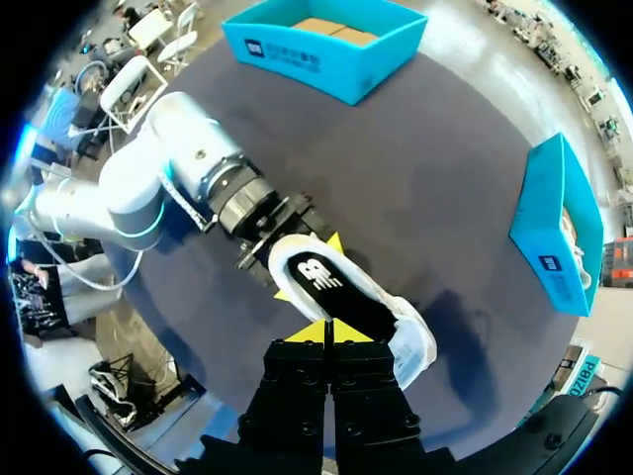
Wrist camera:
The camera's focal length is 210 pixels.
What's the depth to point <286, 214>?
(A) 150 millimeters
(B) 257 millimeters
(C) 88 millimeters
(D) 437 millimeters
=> B
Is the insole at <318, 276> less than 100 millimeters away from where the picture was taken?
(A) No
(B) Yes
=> A
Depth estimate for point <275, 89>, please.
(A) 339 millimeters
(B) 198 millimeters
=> A
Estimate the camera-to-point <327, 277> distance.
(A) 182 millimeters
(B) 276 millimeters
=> B
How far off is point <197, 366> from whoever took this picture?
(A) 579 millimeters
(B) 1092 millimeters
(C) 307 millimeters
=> C
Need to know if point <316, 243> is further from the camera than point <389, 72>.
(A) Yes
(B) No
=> B
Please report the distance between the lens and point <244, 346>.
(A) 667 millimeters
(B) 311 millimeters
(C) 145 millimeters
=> B
